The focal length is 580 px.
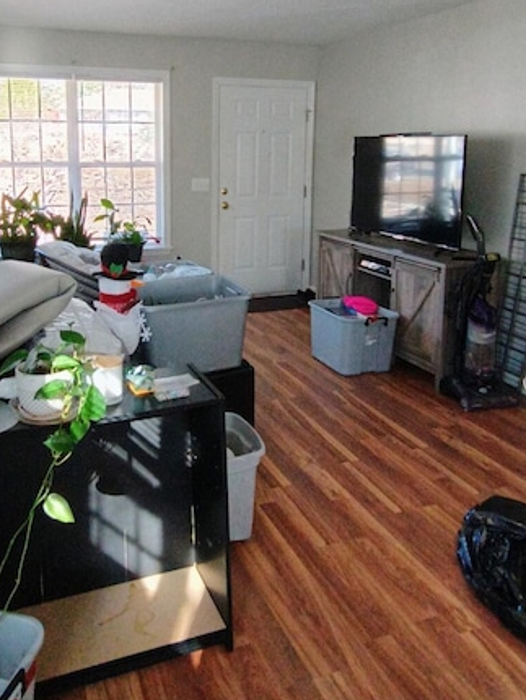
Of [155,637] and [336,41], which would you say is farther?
[336,41]

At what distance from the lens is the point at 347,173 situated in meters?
5.09

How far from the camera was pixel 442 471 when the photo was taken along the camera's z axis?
294cm

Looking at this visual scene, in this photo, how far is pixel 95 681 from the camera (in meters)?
1.78

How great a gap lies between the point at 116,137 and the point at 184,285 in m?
2.77

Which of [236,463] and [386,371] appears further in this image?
[386,371]

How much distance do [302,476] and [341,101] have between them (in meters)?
3.61

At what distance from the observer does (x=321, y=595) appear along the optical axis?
215 centimetres

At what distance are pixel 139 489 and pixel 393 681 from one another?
2.92ft

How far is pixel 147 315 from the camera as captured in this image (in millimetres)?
2327

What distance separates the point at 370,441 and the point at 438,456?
1.07ft

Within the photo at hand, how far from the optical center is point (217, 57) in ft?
15.7

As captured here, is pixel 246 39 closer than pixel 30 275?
No

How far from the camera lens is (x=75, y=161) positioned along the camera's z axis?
466cm

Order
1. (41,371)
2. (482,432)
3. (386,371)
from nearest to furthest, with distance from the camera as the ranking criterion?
1. (41,371)
2. (482,432)
3. (386,371)

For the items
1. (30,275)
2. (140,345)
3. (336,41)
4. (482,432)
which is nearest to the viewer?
(30,275)

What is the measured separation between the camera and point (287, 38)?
15.6 ft

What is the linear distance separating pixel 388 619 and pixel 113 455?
3.33ft

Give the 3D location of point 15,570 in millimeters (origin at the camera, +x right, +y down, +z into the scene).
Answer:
(-775, 652, 1900)

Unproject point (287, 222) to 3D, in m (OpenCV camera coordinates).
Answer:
(0.23, -1.31, 5.62)

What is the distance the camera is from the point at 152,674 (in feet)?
6.00

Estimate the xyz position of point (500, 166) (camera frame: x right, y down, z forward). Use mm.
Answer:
(1505, -1198, 3663)

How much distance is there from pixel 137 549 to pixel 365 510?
0.99m
